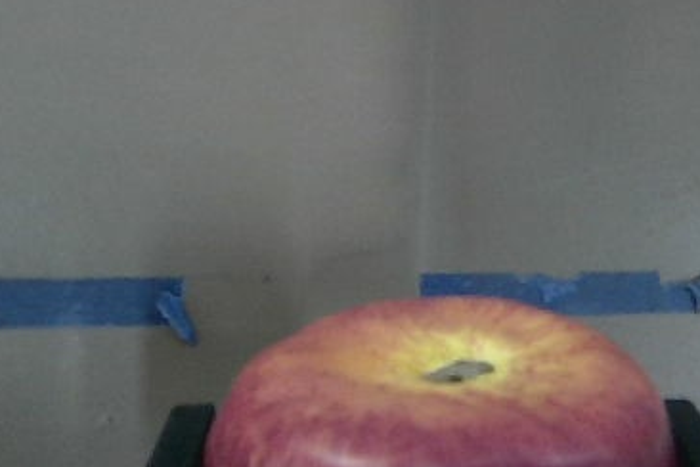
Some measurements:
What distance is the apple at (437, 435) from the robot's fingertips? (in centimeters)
2.4 cm.
